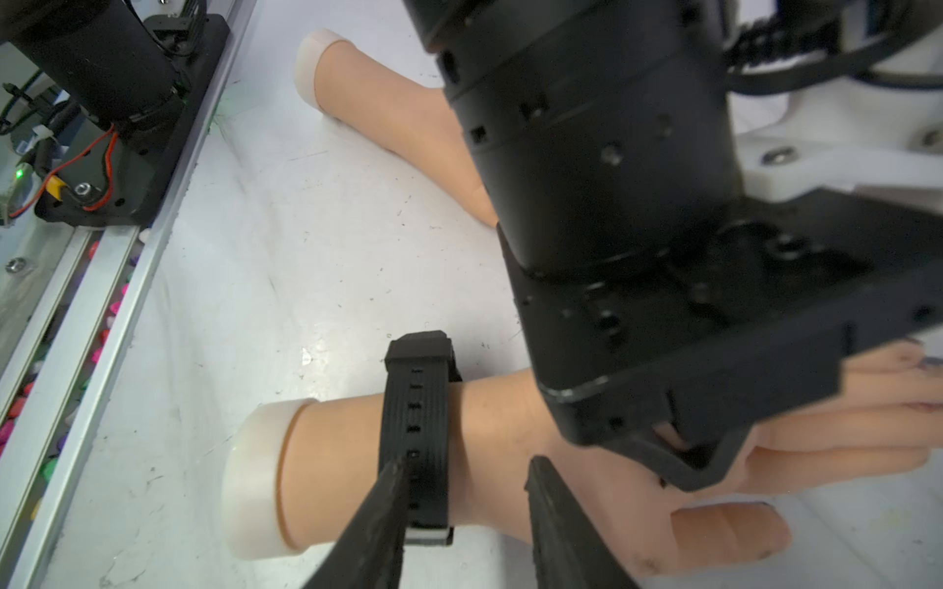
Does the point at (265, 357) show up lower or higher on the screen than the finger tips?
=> higher
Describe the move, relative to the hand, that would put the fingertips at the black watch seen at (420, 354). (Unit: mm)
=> 18 millimetres to the left / 12 millimetres up / 37 millimetres forward
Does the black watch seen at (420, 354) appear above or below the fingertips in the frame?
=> above
